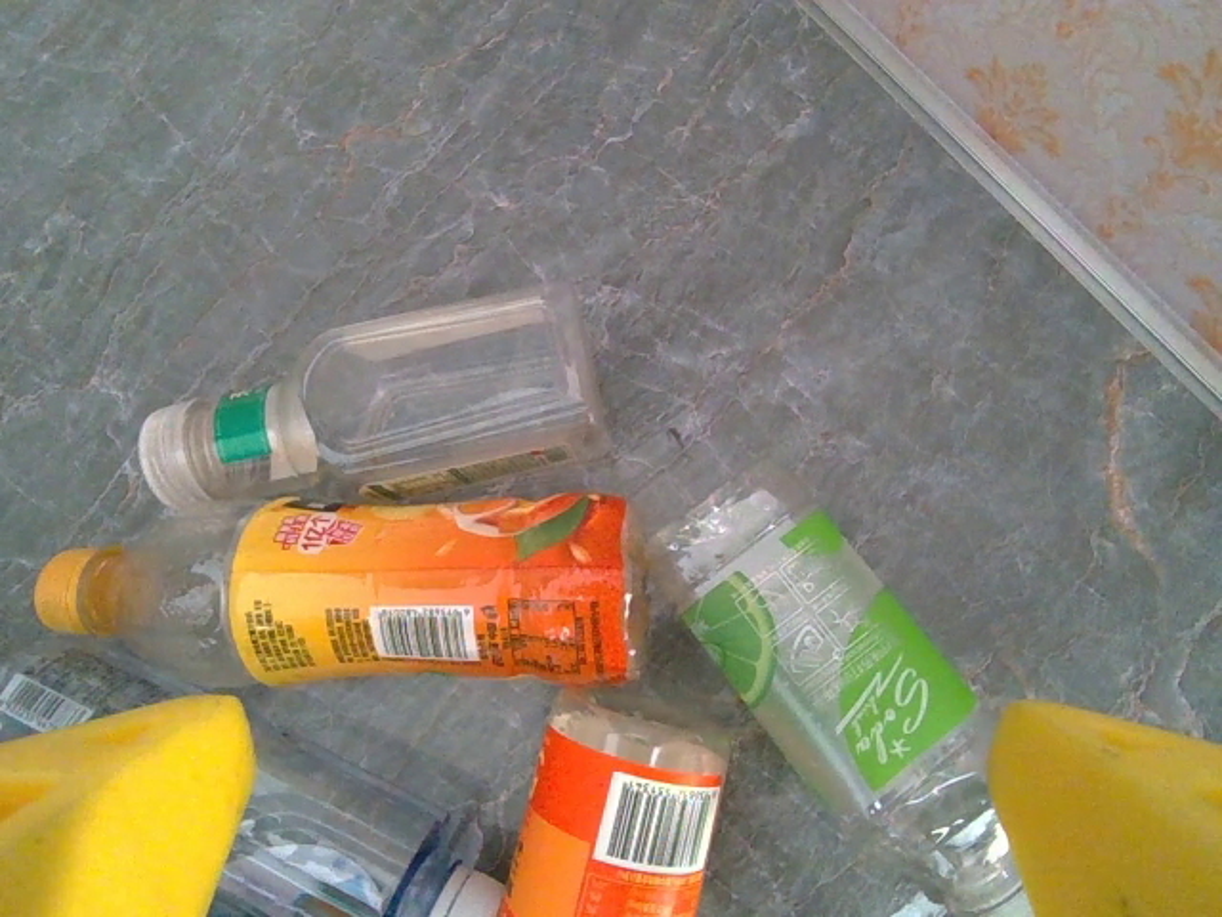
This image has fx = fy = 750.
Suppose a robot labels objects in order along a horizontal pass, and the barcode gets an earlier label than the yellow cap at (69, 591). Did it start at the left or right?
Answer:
Right
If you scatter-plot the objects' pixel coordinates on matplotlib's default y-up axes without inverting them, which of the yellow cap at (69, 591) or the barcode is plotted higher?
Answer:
The barcode
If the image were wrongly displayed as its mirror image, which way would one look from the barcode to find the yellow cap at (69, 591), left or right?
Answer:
Right
